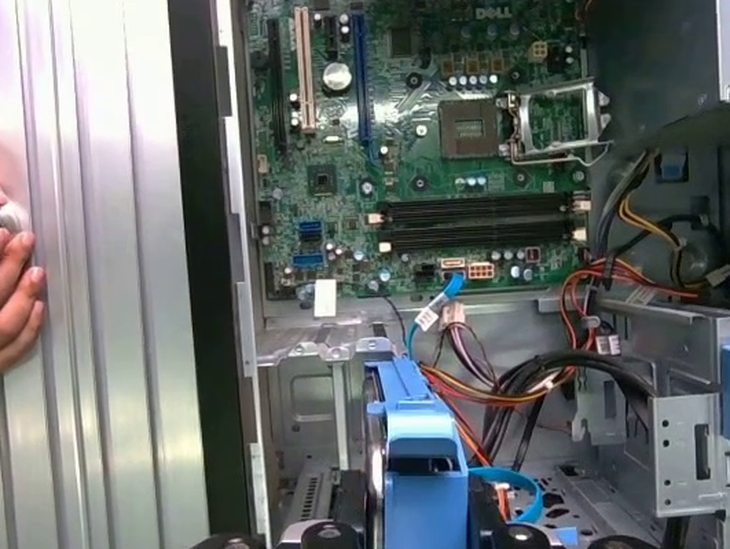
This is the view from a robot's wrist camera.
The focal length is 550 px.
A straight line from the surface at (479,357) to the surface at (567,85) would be 21cm long.
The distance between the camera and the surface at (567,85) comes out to 39cm.
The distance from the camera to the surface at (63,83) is 42cm.
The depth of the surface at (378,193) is 41cm.
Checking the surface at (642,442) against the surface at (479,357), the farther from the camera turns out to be the surface at (479,357).
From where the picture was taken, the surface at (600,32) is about 39cm away.
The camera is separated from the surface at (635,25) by 34cm.
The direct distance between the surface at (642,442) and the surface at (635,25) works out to 27cm.
